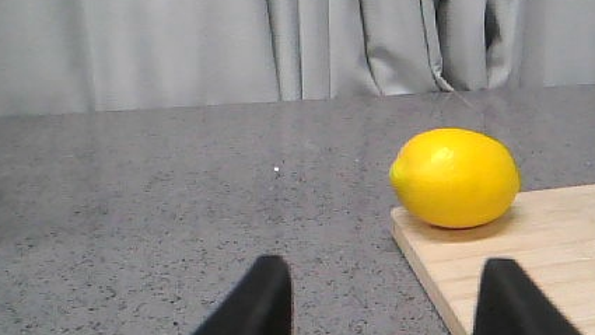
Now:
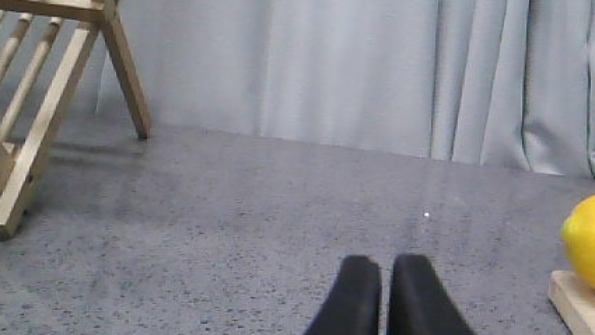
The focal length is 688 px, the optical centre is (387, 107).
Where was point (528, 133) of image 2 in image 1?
[373, 59]
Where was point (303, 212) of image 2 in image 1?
[145, 194]
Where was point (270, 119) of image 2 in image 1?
[104, 92]
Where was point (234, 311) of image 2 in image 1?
[71, 330]
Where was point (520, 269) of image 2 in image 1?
[366, 210]
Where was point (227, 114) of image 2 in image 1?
[54, 95]
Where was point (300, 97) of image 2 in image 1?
[131, 63]
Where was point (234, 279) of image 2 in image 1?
[70, 292]
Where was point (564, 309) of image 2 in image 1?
[403, 245]
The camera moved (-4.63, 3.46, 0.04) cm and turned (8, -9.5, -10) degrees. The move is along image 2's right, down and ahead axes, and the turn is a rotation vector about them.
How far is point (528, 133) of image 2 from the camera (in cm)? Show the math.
Match in image 1: (373, 59)
Lens distortion: small
With the camera's turn undone = (373, 59) rotated by (-8, 9.5, 10) degrees = (488, 163)
Shift in x = 488 - 528 = -40 px
Pixels from centre = 488 - 387 = 101 px
Depth = (focal length * move right - pixels from centre * move ahead) / shift = (688 * (-4.63) - 101 * 0.04) / (-40) = (-3185.44 - 4.04) / (-40) = -3189.48 / (-40) = 79.7 cm
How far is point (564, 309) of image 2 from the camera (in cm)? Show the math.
Match in image 1: (403, 245)
Lens distortion: small
With the camera's turn undone = (403, 245) rotated by (-8, 9.5, 10) degrees = (487, 362)
Shift in x = 487 - 564 = -77 px
Pixels from centre = 487 - 387 = 100 px
Depth = (focal length * move right - pixels from centre * move ahead) / shift = (688 * (-4.63) - 100 * 0.04) / (-77) = (-3185.44 - 4) / (-77) = -3189.44 / (-77) = 41.4 cm
